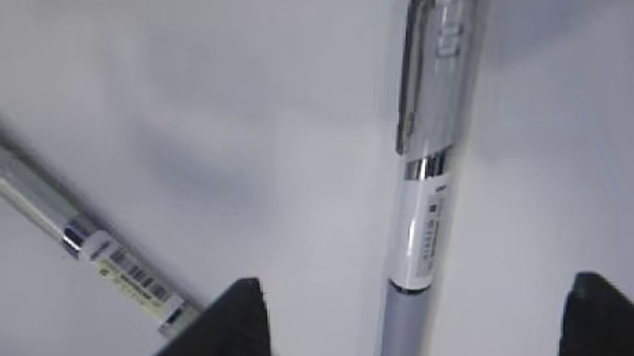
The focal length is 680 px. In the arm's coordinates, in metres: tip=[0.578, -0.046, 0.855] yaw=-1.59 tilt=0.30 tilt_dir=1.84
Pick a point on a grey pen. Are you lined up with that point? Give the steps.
Grey pen: pixel (436, 61)
Going straight down, the gripper lands at: (471, 141)
Offset right in the image ≈ -0.008 m
Offset up in the image ≈ 0.022 m
Image right, in the arm's axes = (cos(yaw), sin(yaw)) = (cos(-1.59), sin(-1.59)) = (-0.019, -1.000)
Image up, in the arm's axes = (-sin(yaw), cos(yaw)) = (1.000, -0.019)
Move = offset right * image right + offset up * image up = -0.008 * (-0.019, -1.000) + 0.022 * (1.000, -0.019) = (0.022, 0.008) m
New position = tip + move = (0.578, -0.046) + (0.022, 0.008) = (0.600, -0.038) m
Length of the move = sqrt(0.022^2 + 0.008^2) = 0.023 m
Lined up (within 0.02 m)? 0.023 >= 0.02, so no
